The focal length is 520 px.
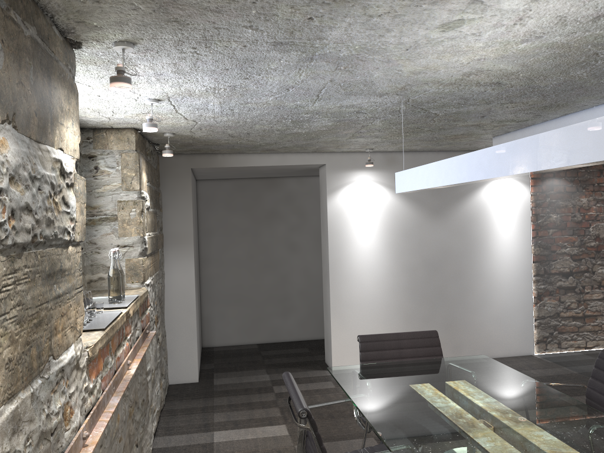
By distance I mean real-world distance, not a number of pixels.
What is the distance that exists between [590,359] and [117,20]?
15.6 feet

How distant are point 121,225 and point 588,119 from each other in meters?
3.11

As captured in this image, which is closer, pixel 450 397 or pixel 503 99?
pixel 450 397

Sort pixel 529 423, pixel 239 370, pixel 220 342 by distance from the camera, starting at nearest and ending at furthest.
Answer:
pixel 529 423 < pixel 239 370 < pixel 220 342

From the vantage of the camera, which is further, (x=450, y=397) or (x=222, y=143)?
(x=222, y=143)

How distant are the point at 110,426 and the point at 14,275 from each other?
1202mm

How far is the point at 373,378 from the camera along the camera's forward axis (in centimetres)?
257

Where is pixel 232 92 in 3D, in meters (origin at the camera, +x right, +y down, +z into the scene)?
(-0.35, -0.67, 2.63)

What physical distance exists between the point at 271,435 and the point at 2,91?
3058 millimetres

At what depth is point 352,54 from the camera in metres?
2.08

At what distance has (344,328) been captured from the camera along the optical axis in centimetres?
515

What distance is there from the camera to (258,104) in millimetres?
2902

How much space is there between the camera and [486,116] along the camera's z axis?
3.49 m

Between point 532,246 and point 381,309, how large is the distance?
1753mm

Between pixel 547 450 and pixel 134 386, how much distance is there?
2118mm

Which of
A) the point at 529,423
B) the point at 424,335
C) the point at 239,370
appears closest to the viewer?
the point at 529,423

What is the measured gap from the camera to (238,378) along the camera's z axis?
197 inches

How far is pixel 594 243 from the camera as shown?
4.57 meters

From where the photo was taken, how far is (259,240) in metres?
6.37

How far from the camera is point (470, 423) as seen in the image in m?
1.98

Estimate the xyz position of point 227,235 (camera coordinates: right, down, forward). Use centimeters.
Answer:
(-90, 11, 631)

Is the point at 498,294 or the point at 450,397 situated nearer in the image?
the point at 450,397

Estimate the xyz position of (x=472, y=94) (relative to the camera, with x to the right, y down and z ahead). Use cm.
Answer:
(93, -72, 284)
